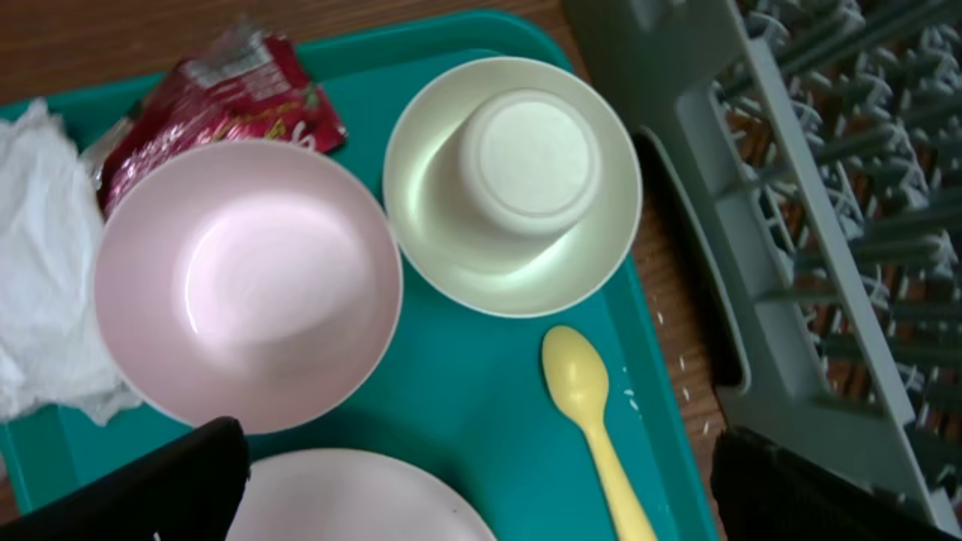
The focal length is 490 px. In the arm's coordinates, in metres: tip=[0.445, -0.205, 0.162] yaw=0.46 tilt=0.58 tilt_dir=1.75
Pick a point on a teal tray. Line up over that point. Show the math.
Teal tray: at (453, 411)
Where the gripper would land: (424, 366)
Gap right in the image: about 0.015 m
Gap up in the image: about -0.023 m
Image right, in the arm's axes = (cos(yaw), sin(yaw)) = (cos(0.46), sin(0.46)) = (0.896, 0.444)
Image up, in the arm's axes = (-sin(yaw), cos(yaw)) = (-0.444, 0.896)
Move = gap right * image right + gap up * image up = 0.015 * (0.896, 0.444) + (-0.023) * (-0.444, 0.896) = (0.024, -0.014) m
New position = tip + move = (0.445, -0.205) + (0.024, -0.014) = (0.469, -0.219) m
Distance to move = sqrt(0.024^2 + (-0.014)^2) = 0.028 m
Already lined up (within 0.02 m)? 0.028 >= 0.02, so no
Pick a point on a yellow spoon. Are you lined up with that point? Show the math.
Yellow spoon: at (576, 374)
Where the gripper would land: (424, 366)
Gap right in the image: about 0.079 m
Gap up in the image: about -0.005 m
Image right, in the arm's axes = (cos(yaw), sin(yaw)) = (cos(0.46), sin(0.46)) = (0.896, 0.444)
Image up, in the arm's axes = (-sin(yaw), cos(yaw)) = (-0.444, 0.896)
Move = gap right * image right + gap up * image up = 0.079 * (0.896, 0.444) + (-0.005) * (-0.444, 0.896) = (0.073, 0.031) m
New position = tip + move = (0.445, -0.205) + (0.073, 0.031) = (0.518, -0.174) m
Distance to move = sqrt(0.073^2 + 0.031^2) = 0.079 m
Lined up (within 0.02 m)? 0.079 >= 0.02, so no
